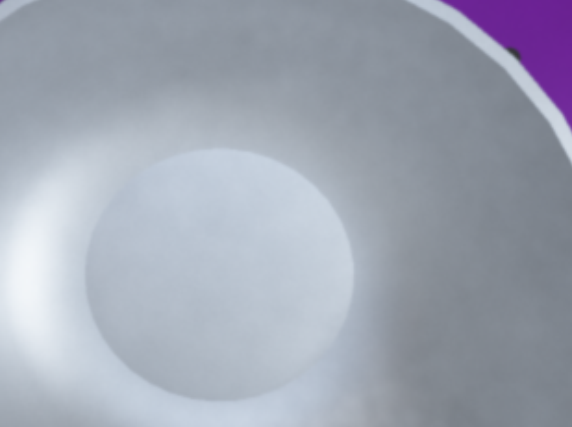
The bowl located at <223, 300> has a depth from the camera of 0.237 metres.
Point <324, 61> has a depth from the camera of 0.202 metres.
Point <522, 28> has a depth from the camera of 0.226 metres.
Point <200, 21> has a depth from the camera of 0.190 metres.
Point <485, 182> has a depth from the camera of 0.207 metres.
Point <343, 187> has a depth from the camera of 0.229 metres.
